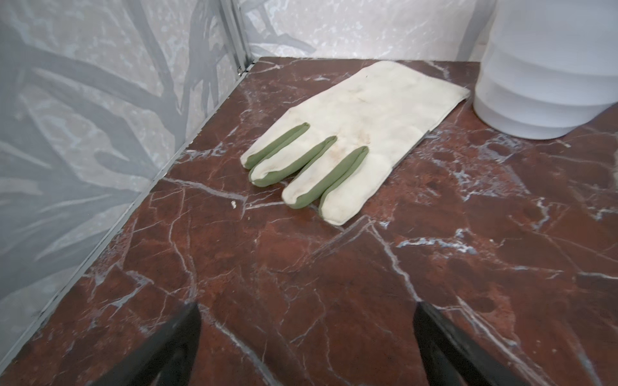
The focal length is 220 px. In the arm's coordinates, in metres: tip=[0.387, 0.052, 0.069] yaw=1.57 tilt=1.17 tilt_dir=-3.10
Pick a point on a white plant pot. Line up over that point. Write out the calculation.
White plant pot: pixel (541, 84)
Going straight down, the gripper lands at: (315, 340)
Gap right in the image ≈ 0.196 m
Gap up in the image ≈ 0.152 m
Image right, in the arm's axes = (cos(yaw), sin(yaw)) = (cos(1.57), sin(1.57)) = (0.001, 1.000)
Image up, in the arm's axes = (-sin(yaw), cos(yaw)) = (-1.000, 0.001)
Move = gap right × image right + gap up × image up = 0.196 × (0.001, 1.000) + 0.152 × (-1.000, 0.001) = (-0.152, 0.196) m
Target = tip + move = (0.387, 0.052) + (-0.152, 0.196) = (0.235, 0.248) m
Distance to move = √((-0.152)² + 0.196²) = 0.248 m
Already lined up (within 0.02 m)? 0.248 ≥ 0.02, so no
